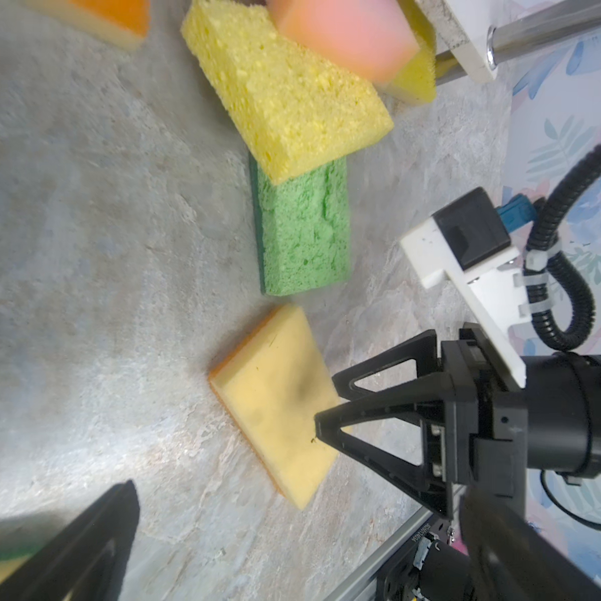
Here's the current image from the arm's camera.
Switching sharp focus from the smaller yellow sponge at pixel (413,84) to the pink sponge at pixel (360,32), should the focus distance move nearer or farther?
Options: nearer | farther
nearer
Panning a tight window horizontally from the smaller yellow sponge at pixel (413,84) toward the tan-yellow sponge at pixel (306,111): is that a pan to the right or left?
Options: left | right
left
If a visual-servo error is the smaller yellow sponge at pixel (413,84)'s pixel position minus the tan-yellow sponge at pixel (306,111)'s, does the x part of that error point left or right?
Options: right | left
right
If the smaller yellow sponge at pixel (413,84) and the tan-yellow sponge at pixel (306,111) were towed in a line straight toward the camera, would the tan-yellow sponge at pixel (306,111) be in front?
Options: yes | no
yes
